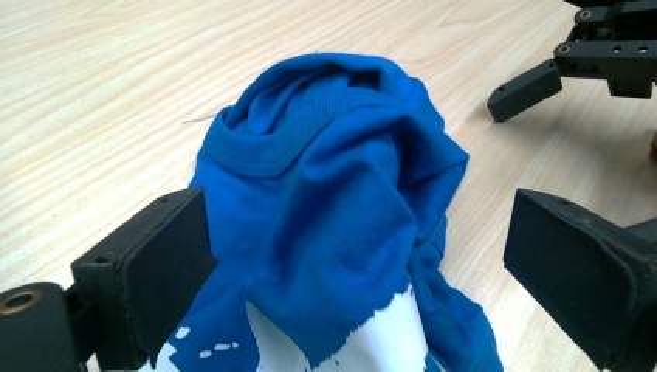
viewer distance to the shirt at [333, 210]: 3.5 inches
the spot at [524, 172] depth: 7.7 inches
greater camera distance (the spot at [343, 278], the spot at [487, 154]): The spot at [487, 154]
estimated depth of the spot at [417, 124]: 3.7 inches
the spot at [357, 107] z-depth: 3.7 inches
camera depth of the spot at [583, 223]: 2.8 inches
